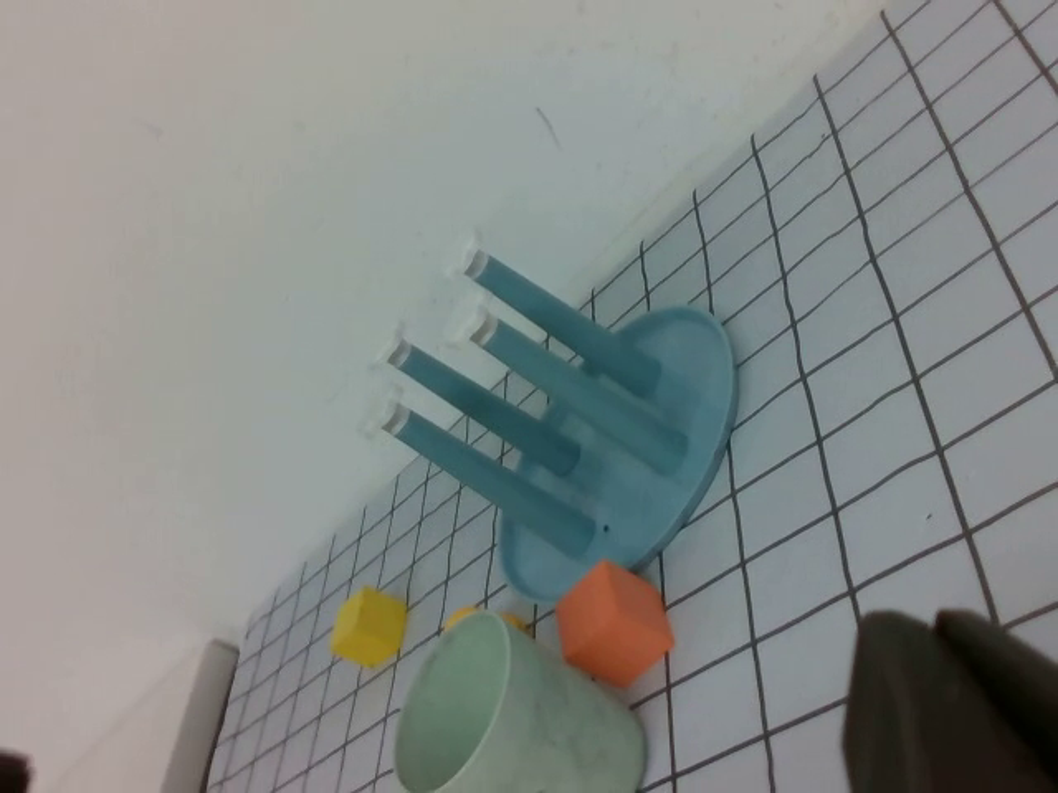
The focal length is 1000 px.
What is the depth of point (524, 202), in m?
0.616
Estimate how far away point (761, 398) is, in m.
0.460
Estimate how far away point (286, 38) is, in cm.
55.1
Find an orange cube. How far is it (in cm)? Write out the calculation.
Location: (614, 622)
Endpoints: (573, 586), (652, 666)
Size in the image = sqrt((652 - 573)^2 + (666 - 586)^2) = 112 px
Physical size: about 4.7 cm
Depth = focal length * physical size / size in the image = 1000 * 4.7 / 112 = 42.0 cm
